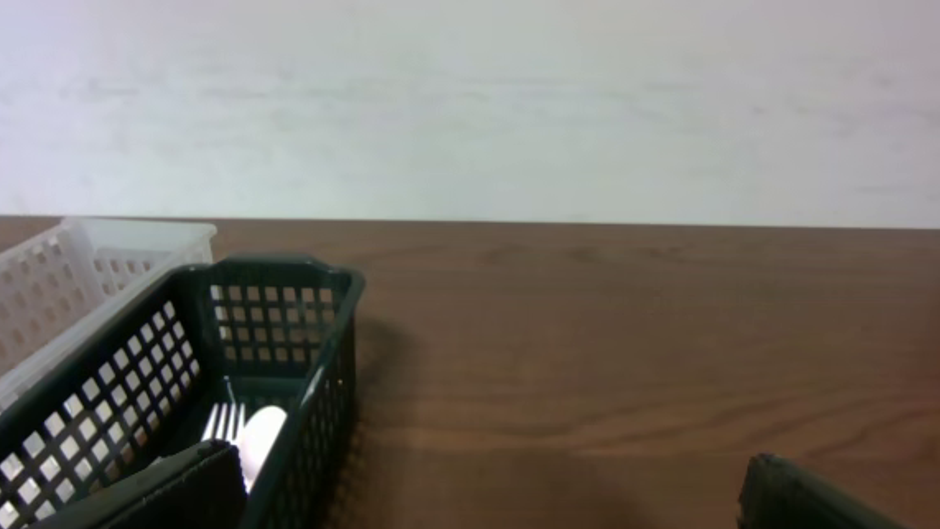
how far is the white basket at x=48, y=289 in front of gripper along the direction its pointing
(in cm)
25.3

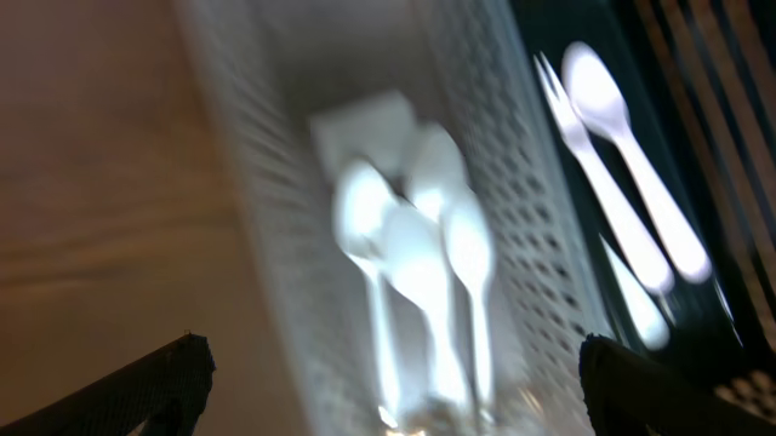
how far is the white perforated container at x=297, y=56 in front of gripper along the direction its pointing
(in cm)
19.6

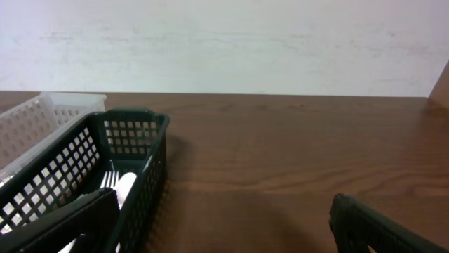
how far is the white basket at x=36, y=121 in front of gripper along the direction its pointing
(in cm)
25.6

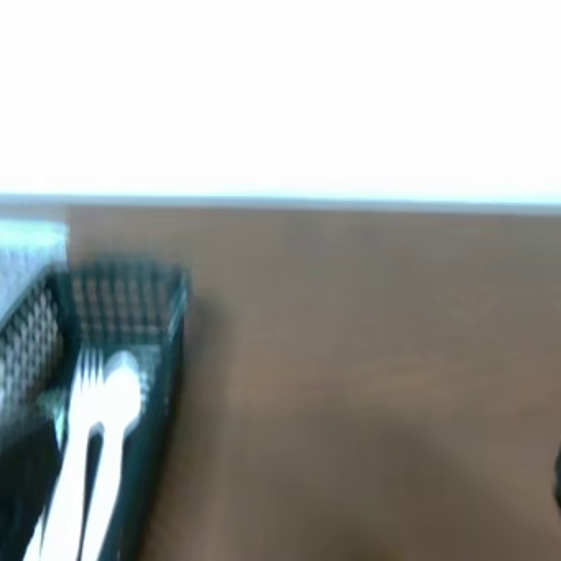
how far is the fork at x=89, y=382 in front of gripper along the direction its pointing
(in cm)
28.4

